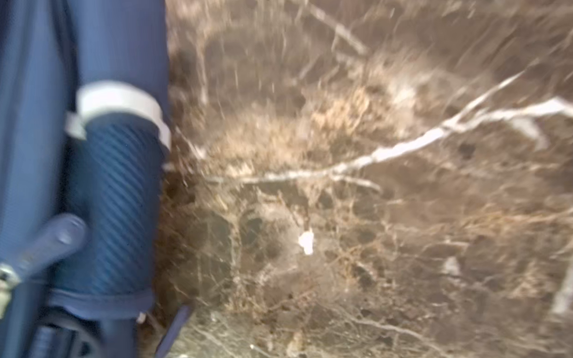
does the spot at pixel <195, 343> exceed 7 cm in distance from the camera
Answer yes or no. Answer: yes
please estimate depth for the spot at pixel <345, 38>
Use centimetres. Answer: 19.7 cm
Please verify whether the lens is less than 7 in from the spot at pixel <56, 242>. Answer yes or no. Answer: yes
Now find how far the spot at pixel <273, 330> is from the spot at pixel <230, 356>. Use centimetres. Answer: 2.5 cm
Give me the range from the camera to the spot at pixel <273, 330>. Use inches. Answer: 6.1 in
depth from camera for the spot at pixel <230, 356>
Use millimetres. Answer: 152 mm
